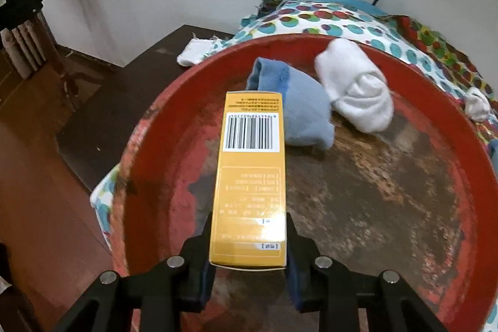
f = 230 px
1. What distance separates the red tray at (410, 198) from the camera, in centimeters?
15 cm
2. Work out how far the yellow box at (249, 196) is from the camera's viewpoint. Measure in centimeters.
9 cm
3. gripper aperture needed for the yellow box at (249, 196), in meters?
0.03 m
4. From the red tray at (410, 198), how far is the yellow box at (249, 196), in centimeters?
15 cm
